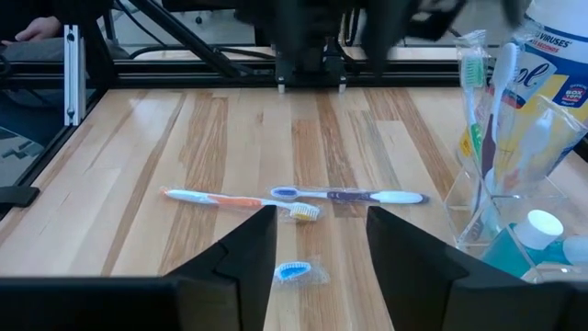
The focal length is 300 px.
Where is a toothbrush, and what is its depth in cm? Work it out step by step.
Pixel: (305, 211)
Edges: (162, 189), (319, 214)
Size in the image = sqrt((319 - 162)^2 + (214 - 189)^2) = 159 px
Actual size: about 19.0 cm
Depth = focal length * actual size / size in the image = 300 * 19.0 / 159 = 35.8 cm
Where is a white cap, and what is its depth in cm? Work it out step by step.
Pixel: (539, 230)
Edges: (524, 244), (552, 216)
Size in the image = sqrt((552 - 524)^2 + (244 - 216)^2) = 40 px
Actual size: about 2.9 cm
Depth = focal length * actual size / size in the image = 300 * 2.9 / 40 = 21.8 cm
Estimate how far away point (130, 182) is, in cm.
36.5
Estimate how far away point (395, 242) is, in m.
0.080
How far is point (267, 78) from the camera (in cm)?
52.8
